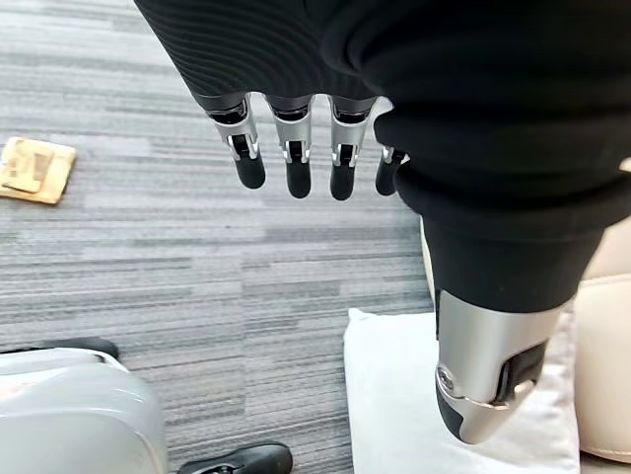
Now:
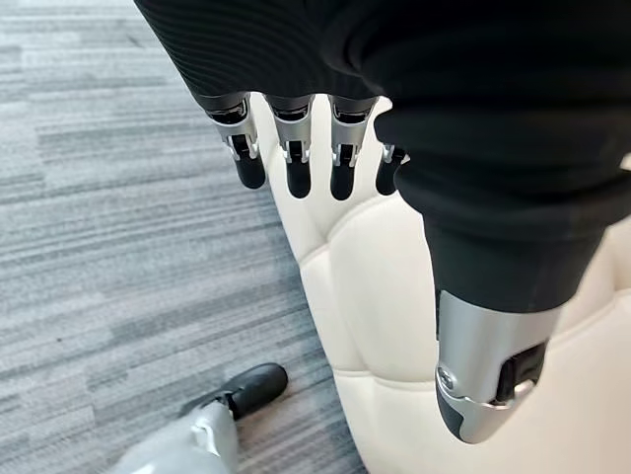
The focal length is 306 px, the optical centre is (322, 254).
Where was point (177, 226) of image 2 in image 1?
[323, 164]
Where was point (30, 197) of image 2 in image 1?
hidden
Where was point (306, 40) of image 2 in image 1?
on the gripper
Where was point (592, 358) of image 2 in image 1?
out of view
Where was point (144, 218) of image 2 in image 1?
hidden
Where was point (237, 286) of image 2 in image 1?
[361, 224]
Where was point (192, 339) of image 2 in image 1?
[321, 255]
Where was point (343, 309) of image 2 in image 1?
hidden
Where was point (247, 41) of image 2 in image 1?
on the gripper
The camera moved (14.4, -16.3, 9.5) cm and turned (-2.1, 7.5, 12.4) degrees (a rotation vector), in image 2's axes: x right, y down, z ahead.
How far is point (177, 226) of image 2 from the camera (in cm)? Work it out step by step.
Same point in image 1: (323, 164)
Lens distortion: small
With the camera's turn undone = (323, 164) rotated by (2.1, -7.5, -12.4) degrees = (262, 157)
Disparity in x = 262 - 177 = 85 px
Pixels from centre = 262 - 322 = -60 px
Depth = (focal length * move right - pixels from centre * move ahead) / disparity = (306 * 14.4 - (-60) * 9.5) / 85 = (4406.4 - (-570)) / 85 = 4976.4 / 85 = 58.5 cm
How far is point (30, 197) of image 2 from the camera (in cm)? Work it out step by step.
Same point in image 1: hidden, so can't triangulate
Depth by eye ≈ 53.1 cm
